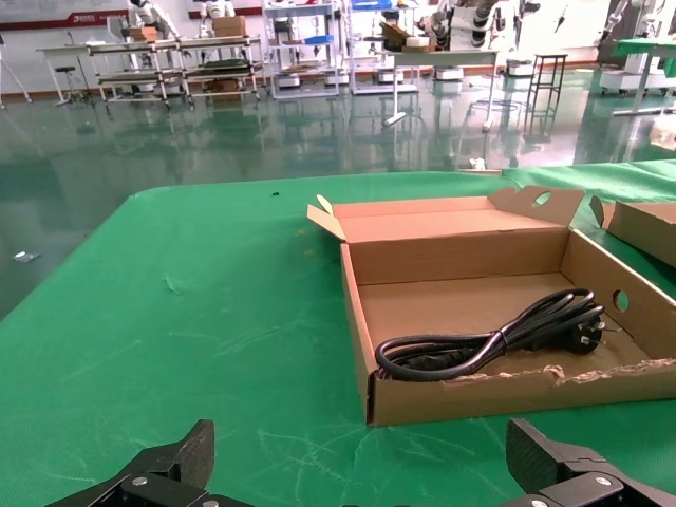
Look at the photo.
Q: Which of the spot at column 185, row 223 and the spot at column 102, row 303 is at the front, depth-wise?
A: spot at column 102, row 303
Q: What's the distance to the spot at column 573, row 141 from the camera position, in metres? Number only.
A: 3.182
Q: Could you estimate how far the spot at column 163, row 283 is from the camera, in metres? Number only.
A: 0.478
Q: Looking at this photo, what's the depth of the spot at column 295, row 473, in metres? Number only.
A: 0.259
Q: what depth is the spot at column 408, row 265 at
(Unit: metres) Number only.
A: 0.447
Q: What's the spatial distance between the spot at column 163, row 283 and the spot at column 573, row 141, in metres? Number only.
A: 3.504
